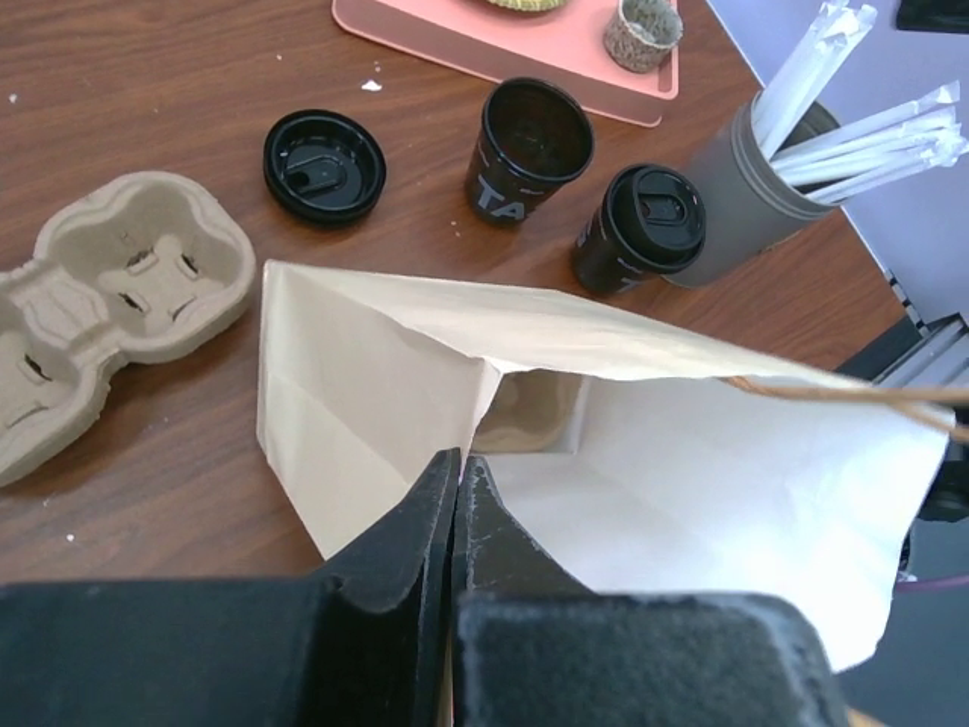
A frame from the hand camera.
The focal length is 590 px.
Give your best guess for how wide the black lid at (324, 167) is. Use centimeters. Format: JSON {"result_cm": 8.9}
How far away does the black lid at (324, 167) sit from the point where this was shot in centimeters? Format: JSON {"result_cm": 45.2}
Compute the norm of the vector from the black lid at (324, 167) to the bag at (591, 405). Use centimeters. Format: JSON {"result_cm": 27.1}
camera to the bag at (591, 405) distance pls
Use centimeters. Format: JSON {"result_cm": 39.2}
